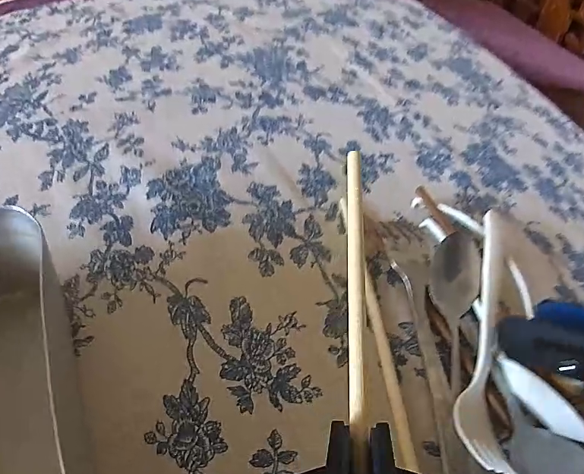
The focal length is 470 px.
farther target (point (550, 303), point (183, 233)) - point (183, 233)
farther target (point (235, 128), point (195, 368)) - point (235, 128)
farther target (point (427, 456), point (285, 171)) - point (285, 171)
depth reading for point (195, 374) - 7.4 in
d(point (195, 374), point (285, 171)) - 5.8 in
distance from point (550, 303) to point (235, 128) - 9.2 in
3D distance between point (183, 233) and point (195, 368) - 3.1 in
